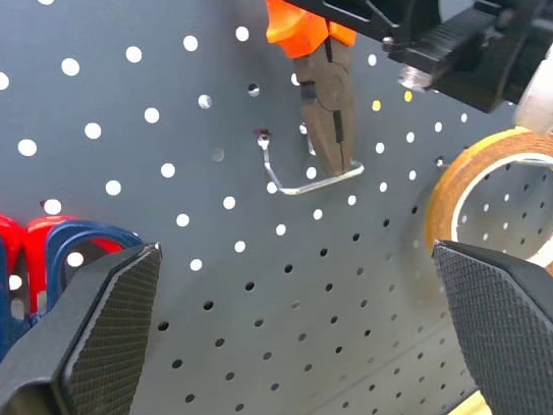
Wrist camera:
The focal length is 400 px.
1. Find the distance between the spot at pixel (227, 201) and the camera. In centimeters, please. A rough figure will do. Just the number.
19
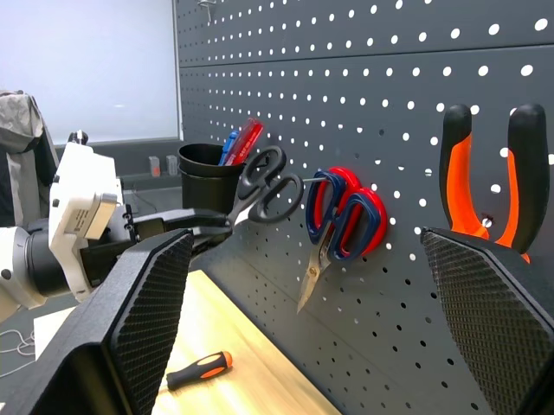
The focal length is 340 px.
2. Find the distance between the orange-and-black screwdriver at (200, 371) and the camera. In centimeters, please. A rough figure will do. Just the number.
43
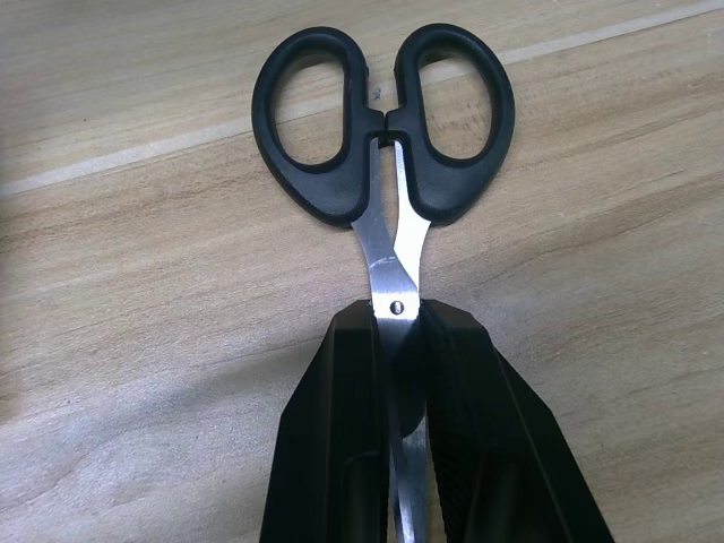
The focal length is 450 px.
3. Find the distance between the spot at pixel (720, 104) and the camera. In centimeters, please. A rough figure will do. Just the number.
12
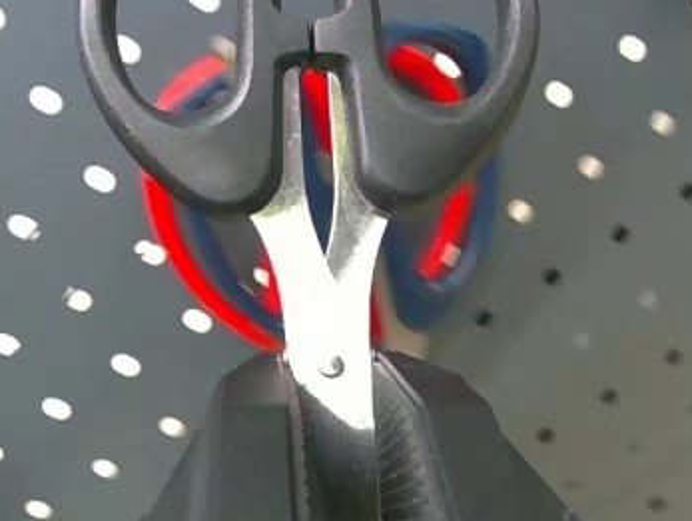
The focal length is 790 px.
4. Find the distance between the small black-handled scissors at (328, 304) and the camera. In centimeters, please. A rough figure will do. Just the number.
10
